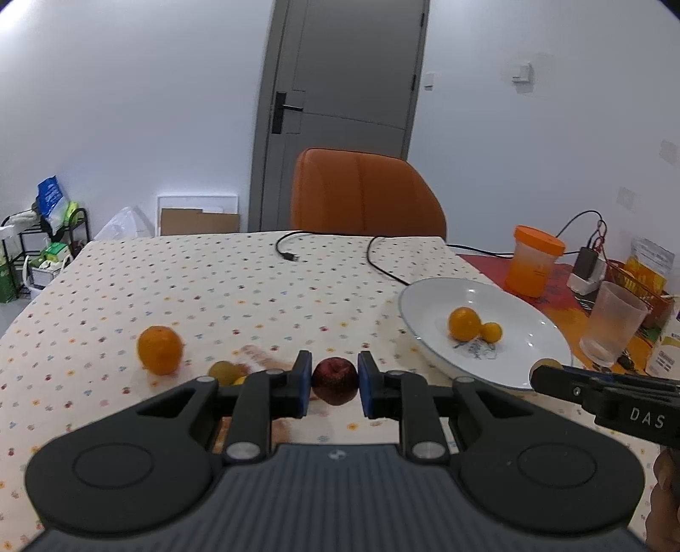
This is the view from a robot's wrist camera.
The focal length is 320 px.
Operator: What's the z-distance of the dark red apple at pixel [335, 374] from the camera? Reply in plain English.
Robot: From the look of it, the dark red apple at pixel [335, 374] is 0.12 metres from the camera.
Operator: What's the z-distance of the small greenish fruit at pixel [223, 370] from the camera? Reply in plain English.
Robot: From the look of it, the small greenish fruit at pixel [223, 370] is 0.22 metres from the camera.
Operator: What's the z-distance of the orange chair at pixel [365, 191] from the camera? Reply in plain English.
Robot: From the look of it, the orange chair at pixel [365, 191] is 0.78 metres from the camera.
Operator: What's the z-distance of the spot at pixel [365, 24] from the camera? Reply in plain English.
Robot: From the look of it, the spot at pixel [365, 24] is 1.32 metres from the camera.
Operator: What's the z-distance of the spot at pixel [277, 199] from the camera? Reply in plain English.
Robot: From the look of it, the spot at pixel [277, 199] is 1.69 metres from the camera.
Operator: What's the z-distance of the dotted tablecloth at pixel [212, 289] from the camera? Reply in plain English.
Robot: From the look of it, the dotted tablecloth at pixel [212, 289] is 0.36 metres from the camera.
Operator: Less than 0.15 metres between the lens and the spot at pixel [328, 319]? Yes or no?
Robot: No.
